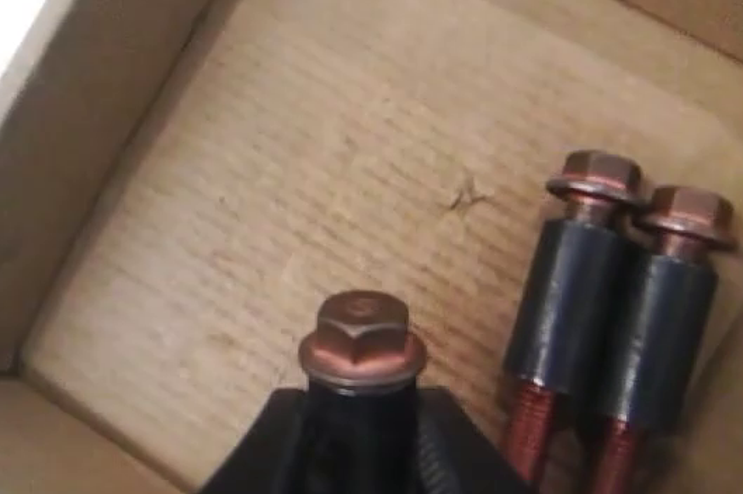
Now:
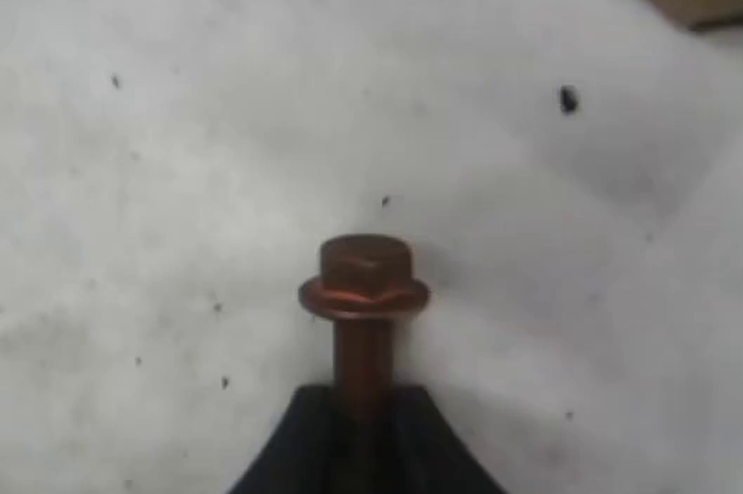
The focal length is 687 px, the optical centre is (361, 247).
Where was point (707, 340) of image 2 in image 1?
out of view
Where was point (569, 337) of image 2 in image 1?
out of view
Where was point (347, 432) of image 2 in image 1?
moved
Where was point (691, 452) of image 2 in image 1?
out of view
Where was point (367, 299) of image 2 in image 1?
moved
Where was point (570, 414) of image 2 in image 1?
out of view
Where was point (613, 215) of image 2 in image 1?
out of view
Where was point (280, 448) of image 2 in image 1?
on the gripper
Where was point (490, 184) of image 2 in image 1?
out of view
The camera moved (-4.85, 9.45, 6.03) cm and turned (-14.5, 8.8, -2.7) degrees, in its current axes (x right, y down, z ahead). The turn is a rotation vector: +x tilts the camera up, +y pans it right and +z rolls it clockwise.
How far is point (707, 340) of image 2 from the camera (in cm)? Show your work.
Same point in image 1: out of view, so can't triangulate
Estimated depth ~ 12.6 cm
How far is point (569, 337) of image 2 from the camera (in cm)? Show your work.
Same point in image 1: out of view, so can't triangulate
Estimated depth ~ 12.5 cm
